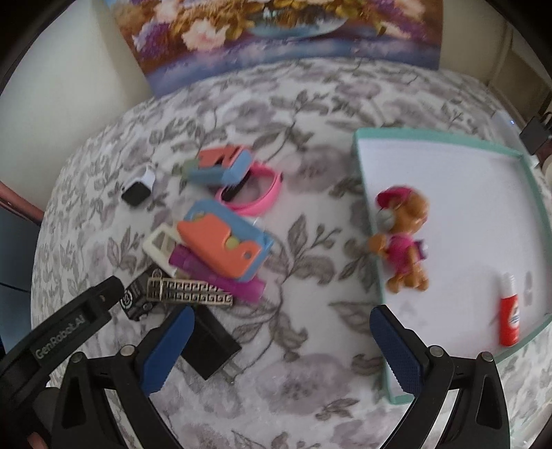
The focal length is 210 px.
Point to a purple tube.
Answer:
(219, 280)

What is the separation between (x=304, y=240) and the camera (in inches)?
7.11

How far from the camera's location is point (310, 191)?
19.2 cm

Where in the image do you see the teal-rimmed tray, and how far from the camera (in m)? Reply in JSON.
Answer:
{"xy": [438, 137], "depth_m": 0.159}

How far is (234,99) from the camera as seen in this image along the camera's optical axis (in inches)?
10.17

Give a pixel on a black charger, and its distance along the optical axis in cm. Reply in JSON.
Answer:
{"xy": [210, 349], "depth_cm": 14.0}

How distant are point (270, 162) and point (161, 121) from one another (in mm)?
250

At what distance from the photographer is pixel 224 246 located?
0.140 meters

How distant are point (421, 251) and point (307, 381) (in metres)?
0.134

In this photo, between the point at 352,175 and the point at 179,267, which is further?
the point at 352,175

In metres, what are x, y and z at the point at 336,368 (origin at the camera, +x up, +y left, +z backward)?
(-0.100, -0.045, -0.145)

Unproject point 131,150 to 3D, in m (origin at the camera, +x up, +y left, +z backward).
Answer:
(0.164, 0.263, -0.281)

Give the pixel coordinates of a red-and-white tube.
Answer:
[510,317]

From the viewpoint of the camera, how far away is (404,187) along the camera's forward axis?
0.133 meters

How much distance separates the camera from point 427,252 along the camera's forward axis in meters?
0.154

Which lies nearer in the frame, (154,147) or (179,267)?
(179,267)

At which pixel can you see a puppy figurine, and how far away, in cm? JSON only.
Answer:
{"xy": [402, 238], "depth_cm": 12.7}

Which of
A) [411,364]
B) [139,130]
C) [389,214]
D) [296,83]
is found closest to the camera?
[411,364]

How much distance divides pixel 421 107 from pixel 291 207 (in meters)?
0.248

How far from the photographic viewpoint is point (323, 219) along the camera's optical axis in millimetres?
183

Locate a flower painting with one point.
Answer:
[276,31]

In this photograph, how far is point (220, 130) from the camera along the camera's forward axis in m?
0.240

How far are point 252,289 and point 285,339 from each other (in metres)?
0.050
